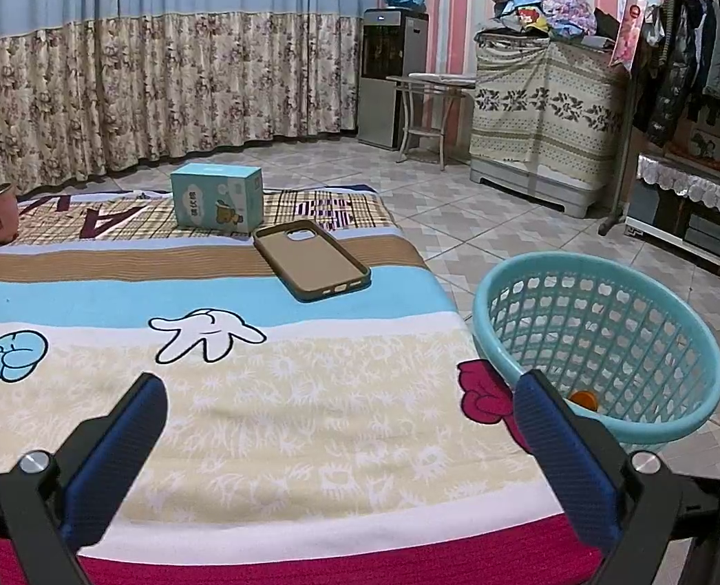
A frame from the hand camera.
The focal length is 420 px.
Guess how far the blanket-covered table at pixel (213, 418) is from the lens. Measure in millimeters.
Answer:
Approximately 246 mm.
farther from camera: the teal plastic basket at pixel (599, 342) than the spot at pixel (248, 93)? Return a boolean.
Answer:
False
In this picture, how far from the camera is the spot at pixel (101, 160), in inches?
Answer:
About 80 in.
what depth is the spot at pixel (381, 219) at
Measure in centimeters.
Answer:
53 cm or so.
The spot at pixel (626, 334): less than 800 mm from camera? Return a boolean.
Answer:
True
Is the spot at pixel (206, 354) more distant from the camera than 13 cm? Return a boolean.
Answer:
True
